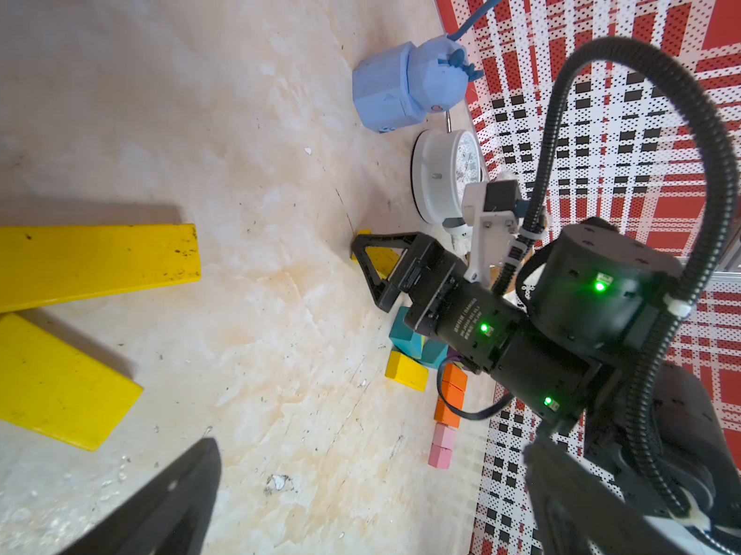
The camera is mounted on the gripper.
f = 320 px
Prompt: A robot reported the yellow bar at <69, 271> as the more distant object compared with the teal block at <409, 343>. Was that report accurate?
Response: No.

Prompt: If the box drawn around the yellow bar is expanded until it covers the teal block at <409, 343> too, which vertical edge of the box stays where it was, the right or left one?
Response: Left.

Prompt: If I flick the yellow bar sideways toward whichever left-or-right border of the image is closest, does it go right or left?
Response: Left.

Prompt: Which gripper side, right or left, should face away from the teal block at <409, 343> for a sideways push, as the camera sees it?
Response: Left.

